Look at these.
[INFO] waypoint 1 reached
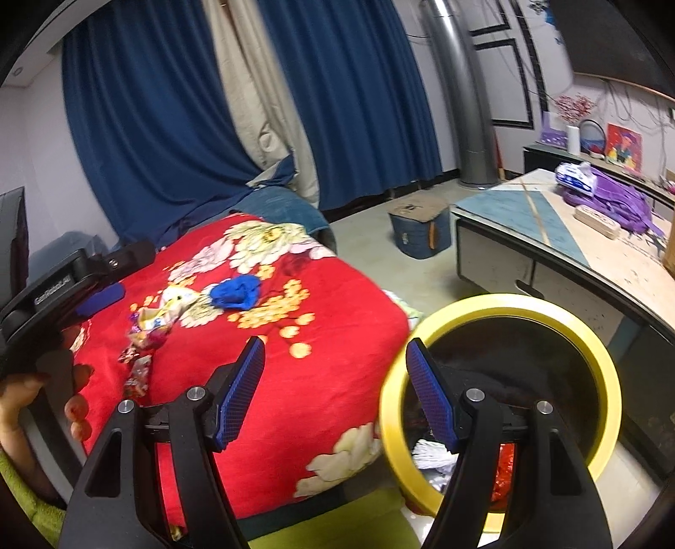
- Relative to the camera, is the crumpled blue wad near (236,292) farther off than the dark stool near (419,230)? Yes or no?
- No.
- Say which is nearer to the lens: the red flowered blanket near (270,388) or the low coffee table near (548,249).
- The red flowered blanket.
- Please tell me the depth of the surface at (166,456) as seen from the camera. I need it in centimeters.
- 14.7 cm.
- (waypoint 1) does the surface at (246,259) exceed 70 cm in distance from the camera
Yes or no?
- No.
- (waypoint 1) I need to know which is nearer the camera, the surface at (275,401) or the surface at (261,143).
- The surface at (275,401).
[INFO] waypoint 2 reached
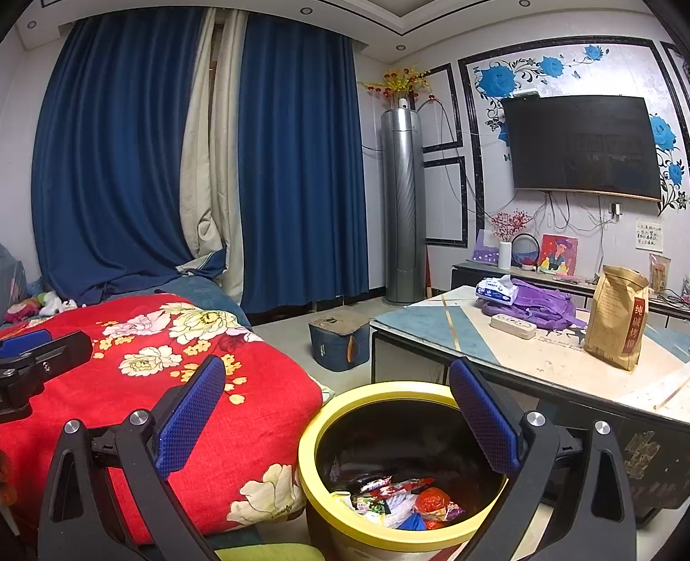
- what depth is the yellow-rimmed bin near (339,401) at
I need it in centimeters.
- 36.3 cm.
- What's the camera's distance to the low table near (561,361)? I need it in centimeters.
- 54.3 cm.
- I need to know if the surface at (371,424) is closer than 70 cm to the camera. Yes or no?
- Yes.
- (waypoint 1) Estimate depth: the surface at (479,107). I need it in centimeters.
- 152.9 cm.
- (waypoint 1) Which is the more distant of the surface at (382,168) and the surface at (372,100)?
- The surface at (382,168).
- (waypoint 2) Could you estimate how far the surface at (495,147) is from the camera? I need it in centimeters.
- 186.0 cm.
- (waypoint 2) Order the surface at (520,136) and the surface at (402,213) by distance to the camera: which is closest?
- The surface at (520,136).
